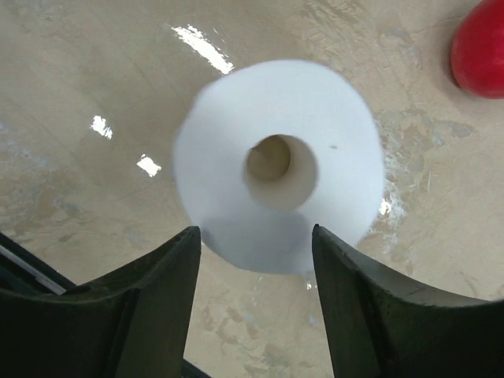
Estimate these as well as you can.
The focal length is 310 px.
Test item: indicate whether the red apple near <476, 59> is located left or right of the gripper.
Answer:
That's right.
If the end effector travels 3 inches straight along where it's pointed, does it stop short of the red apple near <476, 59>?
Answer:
Yes
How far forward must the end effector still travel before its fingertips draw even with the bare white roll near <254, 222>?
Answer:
5 millimeters ahead.
